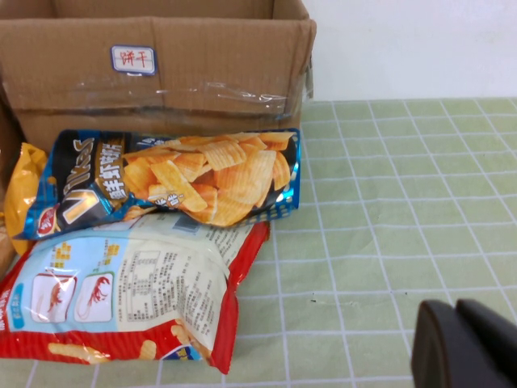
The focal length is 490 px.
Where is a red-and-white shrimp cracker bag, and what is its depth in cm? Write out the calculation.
Location: (142, 287)
Endpoints: (127, 359), (137, 219)
Apparent size = sqrt((137 - 127)^2 + (359 - 219)^2) = 140 px
Physical size ≈ 11.1 cm
Depth = focal length * physical size / apparent size = 490 * 11.1 / 140 = 38.9 cm
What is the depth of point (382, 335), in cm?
41.6
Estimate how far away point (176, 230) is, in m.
0.402
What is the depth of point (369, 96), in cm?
70.4
